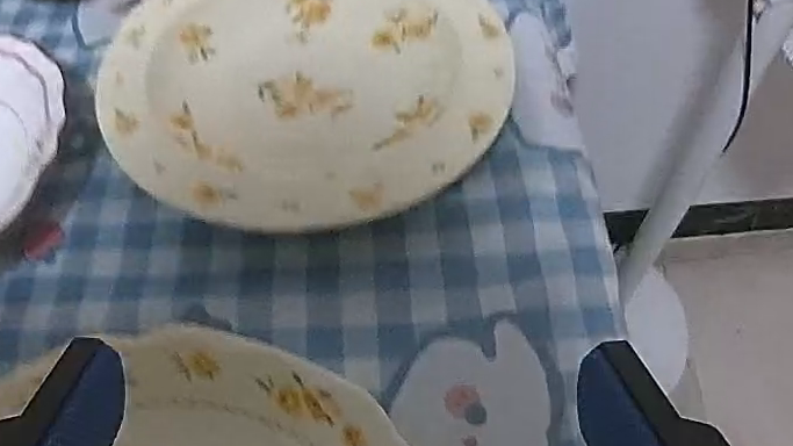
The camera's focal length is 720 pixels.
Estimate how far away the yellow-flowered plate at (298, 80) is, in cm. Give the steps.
True span ≈ 20.4 cm
Opposite edges: (96, 84), (513, 84)
Span in the image = 513 − 96 = 417 px
Depth = focal length × true span / span in the image = 720 × 20.4 / 417 = 35.2 cm
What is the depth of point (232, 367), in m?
0.25
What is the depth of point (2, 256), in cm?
32.3
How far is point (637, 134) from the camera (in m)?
0.91
